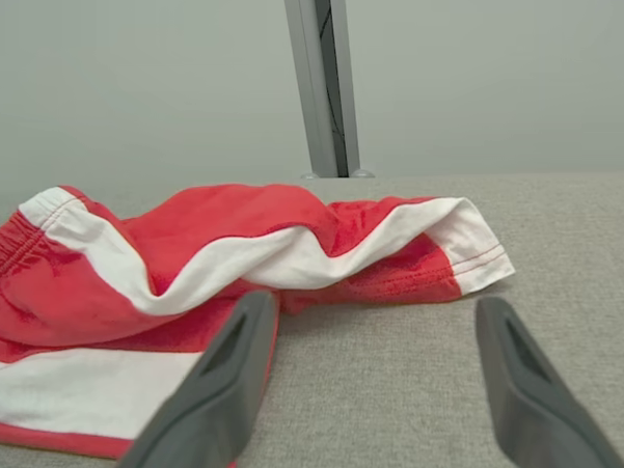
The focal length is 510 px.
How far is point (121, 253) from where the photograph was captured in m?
0.229

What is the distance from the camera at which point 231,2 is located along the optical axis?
667 millimetres

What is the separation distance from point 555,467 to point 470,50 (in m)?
0.645

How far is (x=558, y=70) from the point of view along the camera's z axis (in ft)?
2.027

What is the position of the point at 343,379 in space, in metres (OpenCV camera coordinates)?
(0.013, 0.062, 0.214)

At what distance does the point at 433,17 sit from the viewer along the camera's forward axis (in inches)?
24.66

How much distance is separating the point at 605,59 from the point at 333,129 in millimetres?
361

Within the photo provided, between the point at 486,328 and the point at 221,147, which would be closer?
the point at 486,328

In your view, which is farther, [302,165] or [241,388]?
[302,165]

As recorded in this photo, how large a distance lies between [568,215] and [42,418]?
1.001 feet

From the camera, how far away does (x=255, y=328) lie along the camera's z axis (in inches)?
3.77

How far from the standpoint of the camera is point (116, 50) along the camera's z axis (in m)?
0.727

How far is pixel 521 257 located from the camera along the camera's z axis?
0.276m

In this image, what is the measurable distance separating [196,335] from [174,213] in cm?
7.4

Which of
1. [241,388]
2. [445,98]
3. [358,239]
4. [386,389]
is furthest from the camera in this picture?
[445,98]

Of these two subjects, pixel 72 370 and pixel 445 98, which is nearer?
pixel 72 370

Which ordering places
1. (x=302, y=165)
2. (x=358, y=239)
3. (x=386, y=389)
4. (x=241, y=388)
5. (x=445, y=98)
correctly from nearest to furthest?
(x=241, y=388)
(x=386, y=389)
(x=358, y=239)
(x=445, y=98)
(x=302, y=165)

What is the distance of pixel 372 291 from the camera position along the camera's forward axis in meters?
0.245

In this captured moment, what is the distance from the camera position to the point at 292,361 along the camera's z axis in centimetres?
22.8

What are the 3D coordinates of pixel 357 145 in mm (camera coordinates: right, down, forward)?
(65, -124, 729)

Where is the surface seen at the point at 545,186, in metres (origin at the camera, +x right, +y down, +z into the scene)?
(0.176, -0.037, 0.370)

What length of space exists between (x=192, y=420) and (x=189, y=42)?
0.695 metres

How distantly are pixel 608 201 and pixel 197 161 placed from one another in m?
0.587
